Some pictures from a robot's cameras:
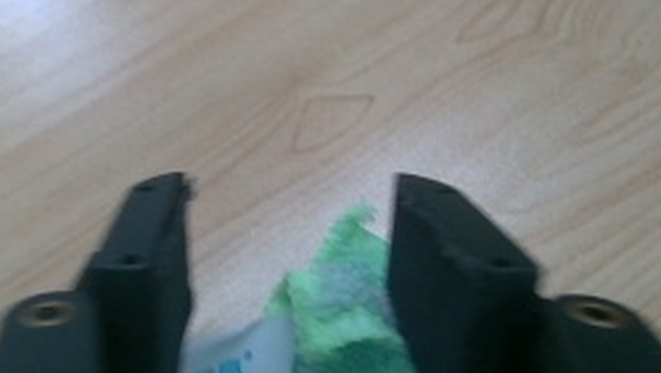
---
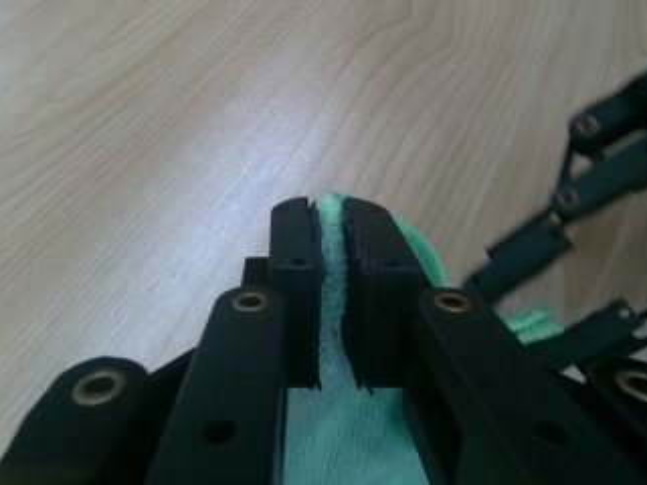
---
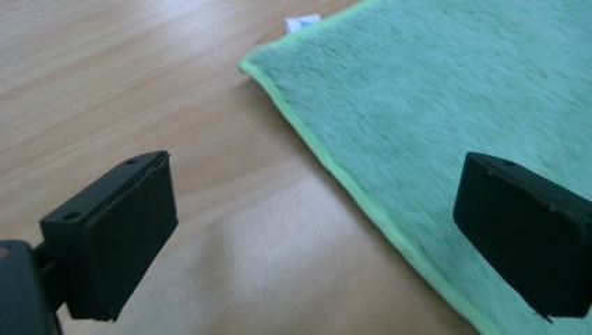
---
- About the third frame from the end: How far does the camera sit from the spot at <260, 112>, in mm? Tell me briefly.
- Approximately 169 mm.
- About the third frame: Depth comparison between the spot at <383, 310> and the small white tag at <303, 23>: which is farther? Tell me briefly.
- I think the small white tag at <303, 23>.
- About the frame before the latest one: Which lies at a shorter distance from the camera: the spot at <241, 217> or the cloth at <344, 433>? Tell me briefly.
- The cloth at <344, 433>.
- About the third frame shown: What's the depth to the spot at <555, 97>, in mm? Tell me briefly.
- It's 148 mm away.
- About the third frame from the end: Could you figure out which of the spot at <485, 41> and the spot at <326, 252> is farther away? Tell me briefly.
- I think the spot at <485, 41>.
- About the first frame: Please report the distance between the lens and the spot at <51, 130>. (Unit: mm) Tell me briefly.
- I'd estimate 158 mm.
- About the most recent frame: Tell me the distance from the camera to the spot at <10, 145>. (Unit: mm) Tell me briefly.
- Estimated at 141 mm.
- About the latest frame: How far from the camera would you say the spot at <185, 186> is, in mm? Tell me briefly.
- Approximately 132 mm.
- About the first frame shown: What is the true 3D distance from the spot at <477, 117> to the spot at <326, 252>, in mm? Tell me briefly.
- Close to 65 mm.
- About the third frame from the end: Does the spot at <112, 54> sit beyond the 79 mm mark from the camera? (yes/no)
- Yes.
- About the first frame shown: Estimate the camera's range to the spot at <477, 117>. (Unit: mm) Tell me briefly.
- 177 mm from the camera.
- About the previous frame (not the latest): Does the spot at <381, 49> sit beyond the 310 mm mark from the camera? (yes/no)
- No.
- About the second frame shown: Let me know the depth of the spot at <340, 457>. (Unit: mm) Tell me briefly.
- The camera is 122 mm from the spot at <340, 457>.
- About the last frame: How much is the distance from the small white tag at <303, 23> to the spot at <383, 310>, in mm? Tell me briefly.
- They're about 153 mm apart.
